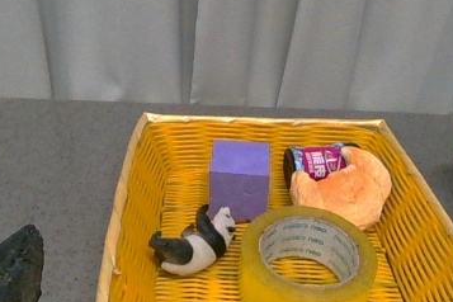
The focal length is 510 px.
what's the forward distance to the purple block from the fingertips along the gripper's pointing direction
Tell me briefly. Still 337 mm.
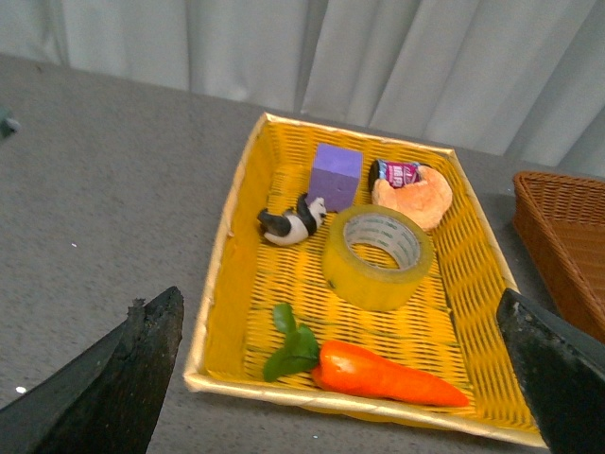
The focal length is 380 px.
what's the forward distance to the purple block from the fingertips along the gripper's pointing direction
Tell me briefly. Still 348 mm.
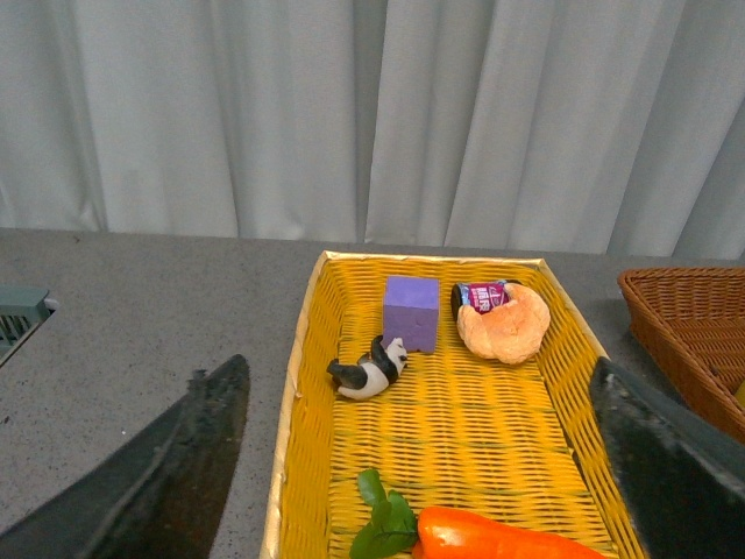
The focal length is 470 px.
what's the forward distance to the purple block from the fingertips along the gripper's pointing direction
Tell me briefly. Still 336 mm.
